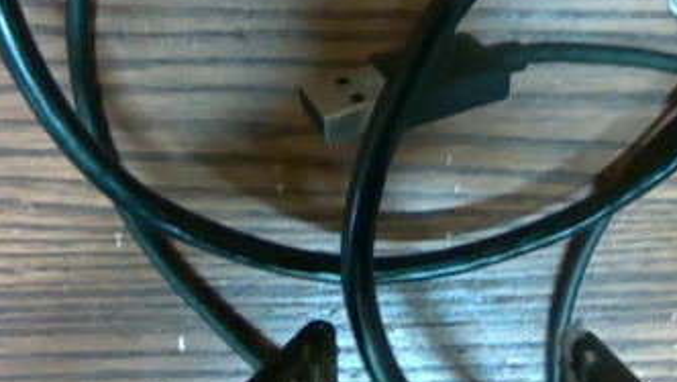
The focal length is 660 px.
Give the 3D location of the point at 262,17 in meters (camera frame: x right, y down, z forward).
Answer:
(-0.012, -0.029, 0.112)

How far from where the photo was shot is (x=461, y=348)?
12.9 cm

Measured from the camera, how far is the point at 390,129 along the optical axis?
103 mm

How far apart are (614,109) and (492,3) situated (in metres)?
0.029

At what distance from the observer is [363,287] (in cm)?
11.5

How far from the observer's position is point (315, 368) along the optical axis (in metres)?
0.086

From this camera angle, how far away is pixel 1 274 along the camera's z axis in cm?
13.2

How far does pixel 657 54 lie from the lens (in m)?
0.105

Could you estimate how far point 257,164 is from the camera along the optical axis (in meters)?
0.121

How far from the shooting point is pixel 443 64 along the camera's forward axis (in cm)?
10.4

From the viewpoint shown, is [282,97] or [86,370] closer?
[282,97]

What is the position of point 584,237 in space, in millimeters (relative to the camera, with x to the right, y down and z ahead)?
(45, 9, 118)

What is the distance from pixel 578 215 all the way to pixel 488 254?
0.057 ft

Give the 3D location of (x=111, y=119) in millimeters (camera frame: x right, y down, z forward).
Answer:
(-38, -13, 120)

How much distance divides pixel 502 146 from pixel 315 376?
53 mm

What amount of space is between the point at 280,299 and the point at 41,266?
0.042 m

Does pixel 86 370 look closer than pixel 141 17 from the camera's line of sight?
No

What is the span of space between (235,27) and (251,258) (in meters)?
0.039

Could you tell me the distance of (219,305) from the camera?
0.427 feet

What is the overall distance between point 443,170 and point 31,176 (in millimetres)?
71

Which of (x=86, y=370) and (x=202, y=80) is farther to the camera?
(x=86, y=370)
